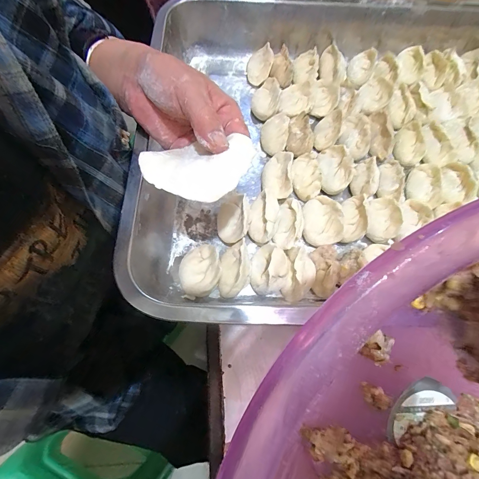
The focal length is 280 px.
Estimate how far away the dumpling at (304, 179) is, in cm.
32.0
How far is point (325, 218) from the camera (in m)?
0.290
